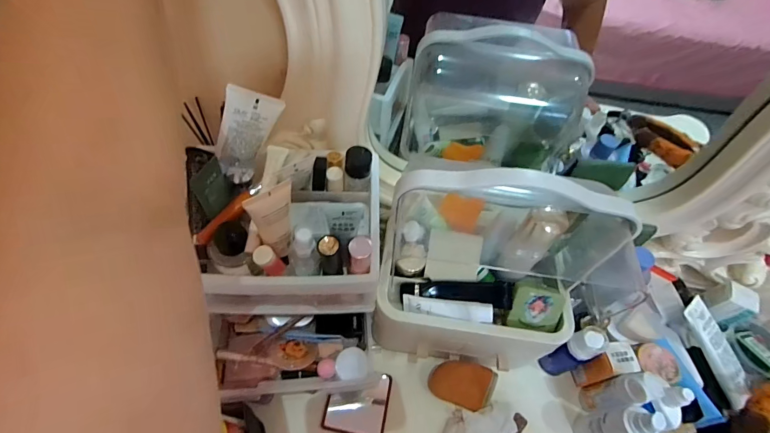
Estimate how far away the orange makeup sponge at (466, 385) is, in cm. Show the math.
Edges: (431, 371), (492, 394)
Real span ≈ 9.7 cm
Apparent span = sqrt((492 - 431)^2 + (394 - 371)^2) = 65 px
Focal length ≈ 360 px
Distance from the camera = focal length * real span / apparent span = 360 * 9.7 / 65 = 53.7 cm
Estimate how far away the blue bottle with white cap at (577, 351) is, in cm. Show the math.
Edges: (541, 368), (606, 332)
Real span ≈ 10.9 cm
Apparent span = sqrt((606 - 541)^2 + (368 - 332)^2) = 74 px
Distance from the camera = focal length * real span / apparent span = 360 * 10.9 / 74 = 53.0 cm
